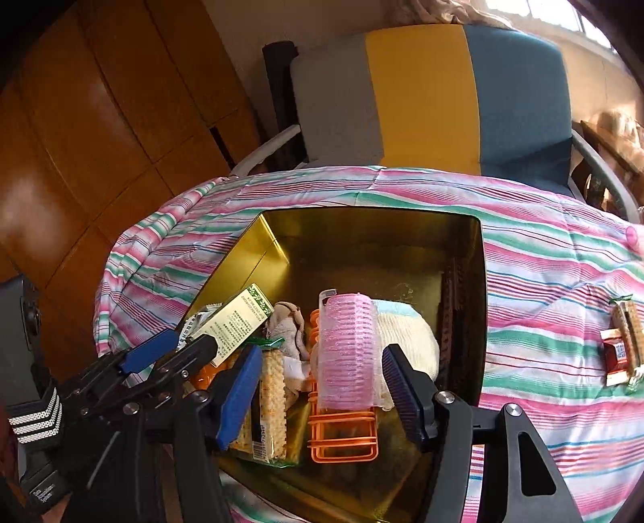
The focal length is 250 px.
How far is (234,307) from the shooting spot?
183 millimetres

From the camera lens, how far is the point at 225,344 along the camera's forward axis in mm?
172

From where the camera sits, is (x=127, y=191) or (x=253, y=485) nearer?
(x=253, y=485)

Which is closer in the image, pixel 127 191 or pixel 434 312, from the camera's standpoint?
pixel 434 312

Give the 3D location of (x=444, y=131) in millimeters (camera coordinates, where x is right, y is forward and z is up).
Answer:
(435, 673, 532)

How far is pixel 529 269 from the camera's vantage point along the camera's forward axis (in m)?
0.21

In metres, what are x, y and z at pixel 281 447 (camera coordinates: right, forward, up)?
(-0.030, 0.155, -0.124)

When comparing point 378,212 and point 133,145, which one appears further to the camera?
point 133,145

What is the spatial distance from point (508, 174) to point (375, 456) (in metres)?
0.94

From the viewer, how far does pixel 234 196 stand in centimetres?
54.4

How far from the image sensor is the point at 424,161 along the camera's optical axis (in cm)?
79.3

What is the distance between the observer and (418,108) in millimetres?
665

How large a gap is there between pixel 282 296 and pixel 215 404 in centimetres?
21.8

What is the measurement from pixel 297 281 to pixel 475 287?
19.7cm

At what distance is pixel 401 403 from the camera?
3.18 inches

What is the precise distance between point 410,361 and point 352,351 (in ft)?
0.19

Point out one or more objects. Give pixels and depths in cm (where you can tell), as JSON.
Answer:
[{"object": "orange rack", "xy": [342, 443], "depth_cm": 13.7}, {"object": "green-and-white box", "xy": [238, 322], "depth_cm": 18.3}, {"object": "gold tin", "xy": [479, 258], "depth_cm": 18.7}, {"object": "pink hair roller", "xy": [348, 346], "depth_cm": 11.1}, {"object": "snack packet", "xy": [622, 342]}, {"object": "white cloth", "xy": [407, 338], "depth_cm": 15.5}]

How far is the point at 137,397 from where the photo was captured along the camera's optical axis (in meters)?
0.09
